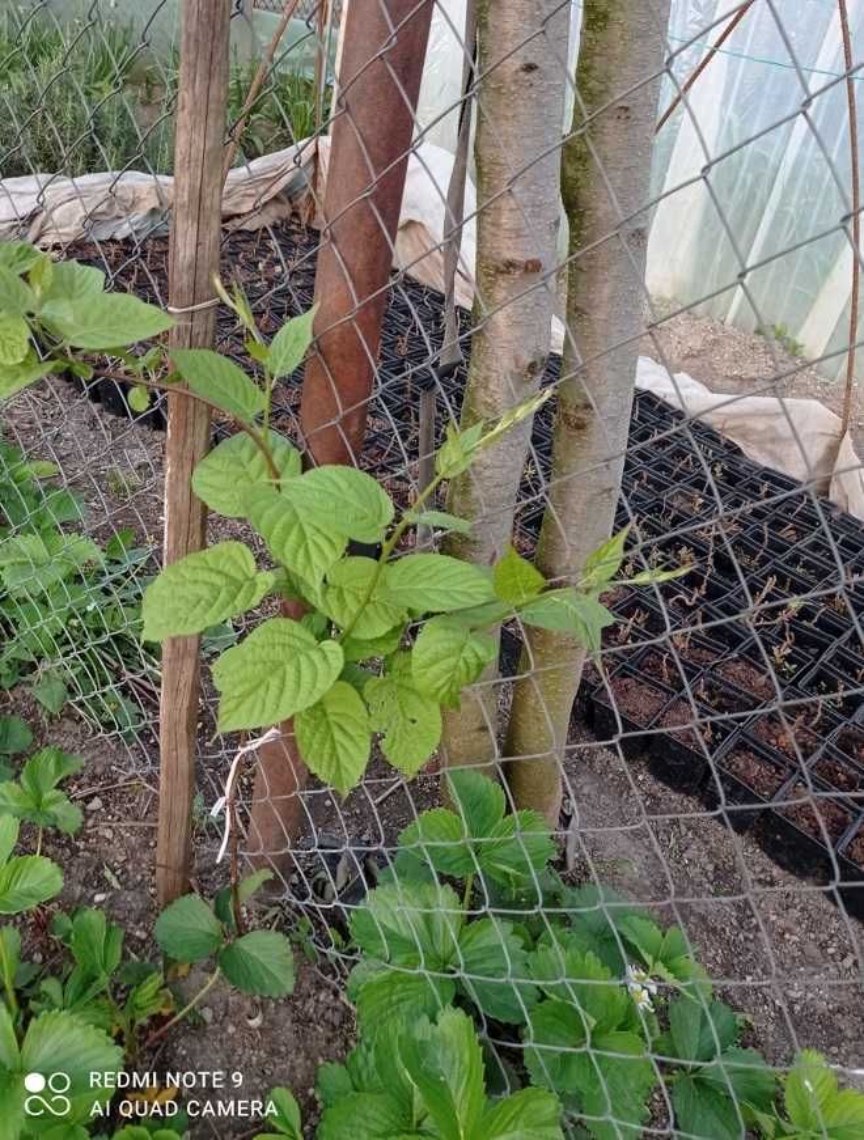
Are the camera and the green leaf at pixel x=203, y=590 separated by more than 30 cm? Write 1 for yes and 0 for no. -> 1
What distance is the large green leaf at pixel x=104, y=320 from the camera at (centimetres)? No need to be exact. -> Maybe 63 cm.
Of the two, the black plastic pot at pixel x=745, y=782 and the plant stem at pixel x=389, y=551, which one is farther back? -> The black plastic pot is more distant.
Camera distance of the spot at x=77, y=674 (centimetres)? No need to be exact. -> Close to 120 cm.
